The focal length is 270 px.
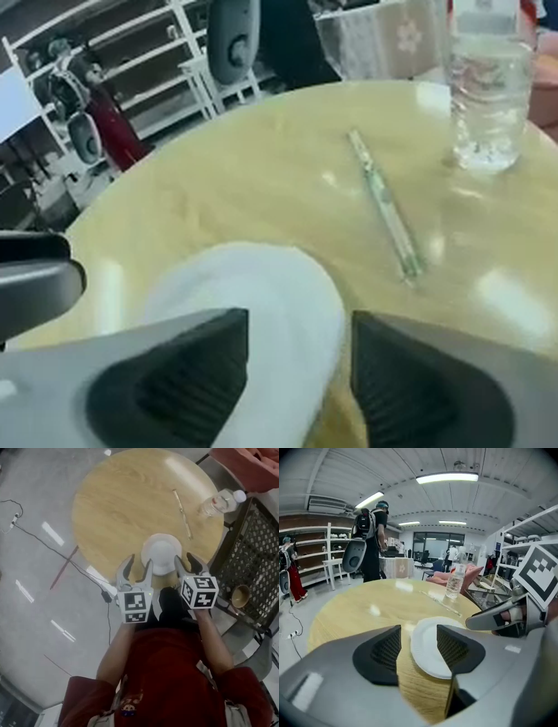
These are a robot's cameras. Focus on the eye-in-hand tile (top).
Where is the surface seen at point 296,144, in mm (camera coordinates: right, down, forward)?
(21, -98, 328)

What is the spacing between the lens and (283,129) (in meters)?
0.375

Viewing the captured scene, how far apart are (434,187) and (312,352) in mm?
154

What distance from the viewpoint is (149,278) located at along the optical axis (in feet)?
0.783

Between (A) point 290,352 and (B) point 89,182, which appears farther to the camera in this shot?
(B) point 89,182

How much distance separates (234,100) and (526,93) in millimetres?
4116

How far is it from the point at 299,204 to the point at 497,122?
17.2cm

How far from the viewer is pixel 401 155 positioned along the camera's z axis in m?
0.242

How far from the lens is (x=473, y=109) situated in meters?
0.164

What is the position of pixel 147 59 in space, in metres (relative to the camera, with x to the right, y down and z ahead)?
(-1.863, -2.228, 3.199)

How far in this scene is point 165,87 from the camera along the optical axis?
3.479 m

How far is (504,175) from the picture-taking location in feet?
0.587

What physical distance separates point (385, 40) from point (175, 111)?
343.8cm

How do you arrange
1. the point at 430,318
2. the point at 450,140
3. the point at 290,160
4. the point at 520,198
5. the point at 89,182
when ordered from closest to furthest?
the point at 430,318 → the point at 520,198 → the point at 450,140 → the point at 290,160 → the point at 89,182

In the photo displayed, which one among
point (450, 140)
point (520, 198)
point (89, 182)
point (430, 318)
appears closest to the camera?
point (430, 318)

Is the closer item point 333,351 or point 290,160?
point 333,351

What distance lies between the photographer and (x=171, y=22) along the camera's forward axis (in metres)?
3.072

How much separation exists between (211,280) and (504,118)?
9.58 inches

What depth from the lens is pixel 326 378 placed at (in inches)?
5.07

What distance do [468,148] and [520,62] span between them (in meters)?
0.079

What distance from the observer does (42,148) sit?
339.7 cm

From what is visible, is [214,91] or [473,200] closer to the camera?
[473,200]

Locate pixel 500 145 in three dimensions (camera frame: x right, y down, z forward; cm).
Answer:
(16.9, -5.5, 16.8)
